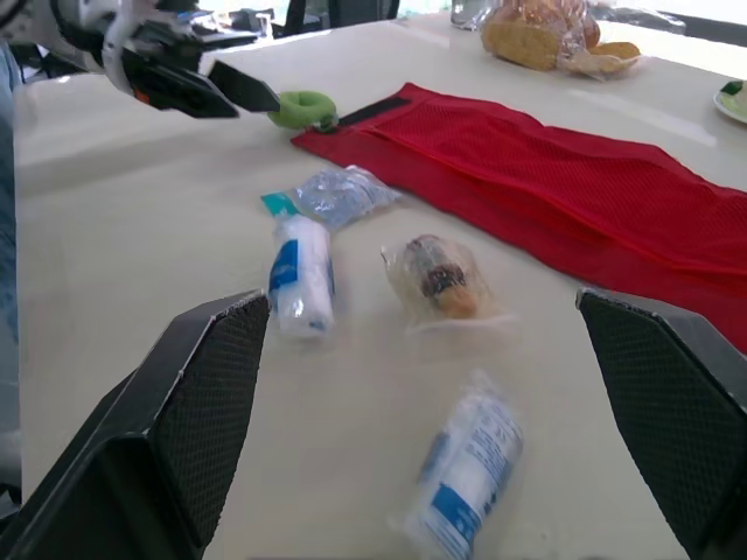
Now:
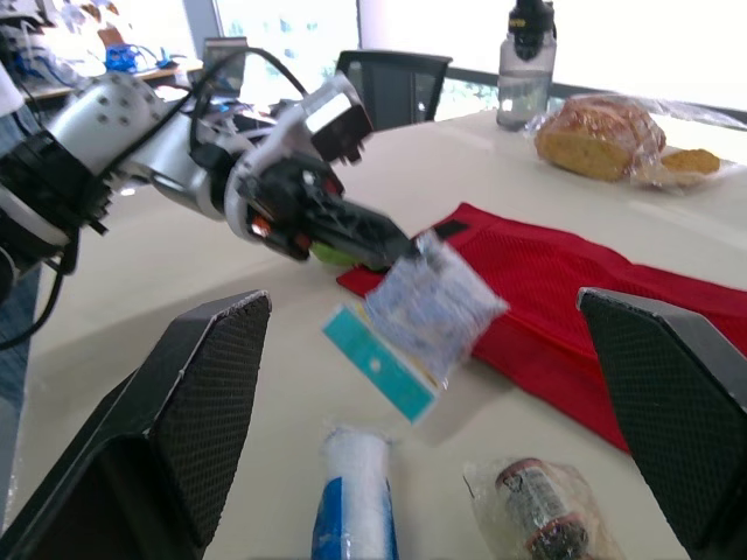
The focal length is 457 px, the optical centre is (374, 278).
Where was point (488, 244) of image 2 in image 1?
[425, 112]
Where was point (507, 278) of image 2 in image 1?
[437, 135]
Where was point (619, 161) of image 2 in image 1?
[551, 49]
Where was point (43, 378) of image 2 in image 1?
[35, 213]
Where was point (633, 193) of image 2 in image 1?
[564, 79]
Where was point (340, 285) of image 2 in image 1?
[294, 145]
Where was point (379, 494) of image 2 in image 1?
[315, 255]
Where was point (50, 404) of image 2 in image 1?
[45, 228]
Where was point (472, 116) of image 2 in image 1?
[429, 15]
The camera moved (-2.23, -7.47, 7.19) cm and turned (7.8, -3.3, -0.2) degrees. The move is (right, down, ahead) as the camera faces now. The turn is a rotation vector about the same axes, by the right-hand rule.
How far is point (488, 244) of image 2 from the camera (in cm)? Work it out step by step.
Same point in image 1: (425, 112)
Lens distortion: small
With the camera's turn undone = (425, 112) rotated by (-7.8, 3.3, 0.2) degrees = (450, 179)
Shift in y = 179 - 244 = -65 px
Pixels from centre = 179 - 278 = -99 px
Depth = (focal length * move down - pixels from centre * move ahead) / shift = (457 * (-7.47) - (-99) * 7.19) / (-65) = (-3413.79 - (-711.81)) / (-65) = -2701.98 / (-65) = 41.6 cm
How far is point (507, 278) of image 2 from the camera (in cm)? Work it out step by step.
Same point in image 1: (437, 135)
Lens distortion: small
With the camera's turn undone = (437, 135) rotated by (-7.8, 3.3, 0.2) degrees = (462, 200)
Shift in y = 200 - 278 = -78 px
Pixels from centre = 200 - 278 = -78 px
Depth = (focal length * move down - pixels from centre * move ahead) / shift = (457 * (-7.47) - (-78) * 7.19) / (-78) = (-3413.79 - (-560.82)) / (-78) = -2852.97 / (-78) = 36.6 cm
